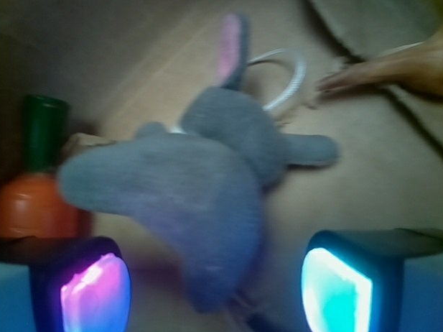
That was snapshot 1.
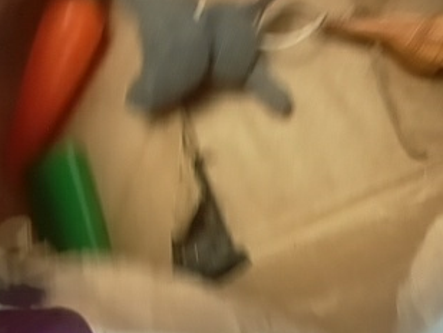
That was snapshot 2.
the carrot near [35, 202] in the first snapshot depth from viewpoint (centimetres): 8
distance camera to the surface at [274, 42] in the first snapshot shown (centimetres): 11
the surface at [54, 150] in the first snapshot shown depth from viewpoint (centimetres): 9
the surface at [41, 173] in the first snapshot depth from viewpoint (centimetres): 9
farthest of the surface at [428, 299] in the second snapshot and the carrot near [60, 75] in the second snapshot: carrot near [60, 75] in the second snapshot
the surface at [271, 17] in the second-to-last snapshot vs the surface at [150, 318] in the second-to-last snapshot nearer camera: surface at [150, 318] in the second-to-last snapshot
